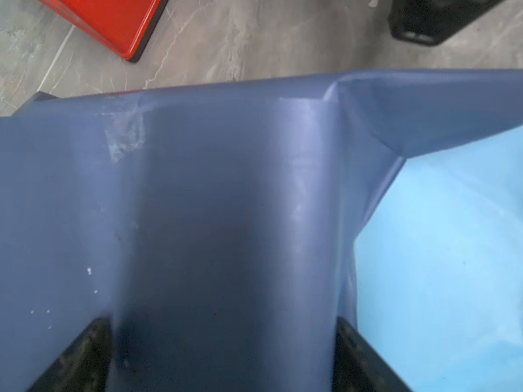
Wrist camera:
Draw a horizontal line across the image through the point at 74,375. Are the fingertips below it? no
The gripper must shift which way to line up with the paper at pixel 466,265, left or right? right
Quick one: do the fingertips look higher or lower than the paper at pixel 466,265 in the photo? lower
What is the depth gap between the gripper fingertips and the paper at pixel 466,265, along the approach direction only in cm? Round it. 2
